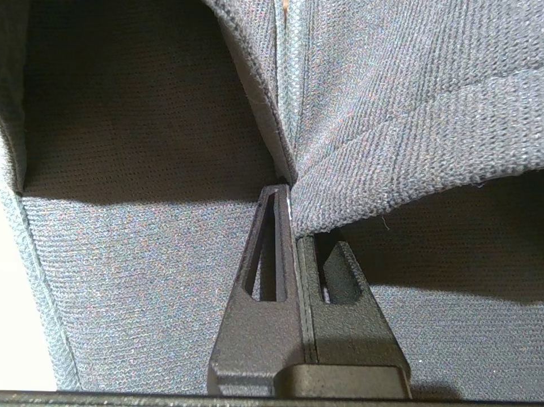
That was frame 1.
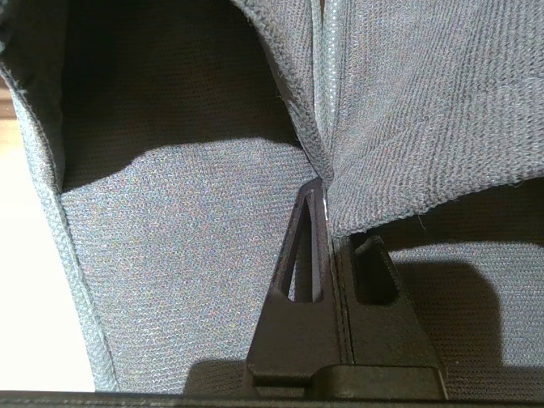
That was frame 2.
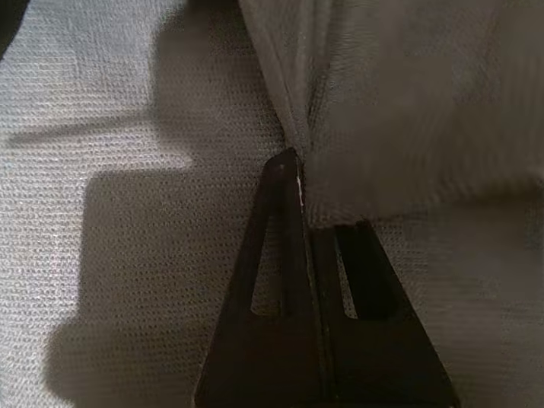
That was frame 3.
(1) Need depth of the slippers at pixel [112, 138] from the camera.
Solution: 16.1 centimetres
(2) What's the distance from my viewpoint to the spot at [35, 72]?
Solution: 15.9 centimetres
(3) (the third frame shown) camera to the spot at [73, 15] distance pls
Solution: 16.2 centimetres
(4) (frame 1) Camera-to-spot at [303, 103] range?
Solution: 16.0 centimetres
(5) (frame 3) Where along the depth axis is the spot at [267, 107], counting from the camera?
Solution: 16.8 centimetres
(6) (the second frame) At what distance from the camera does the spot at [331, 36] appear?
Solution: 15.5 centimetres
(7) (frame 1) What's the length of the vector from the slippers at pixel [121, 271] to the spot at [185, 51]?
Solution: 10.2 centimetres
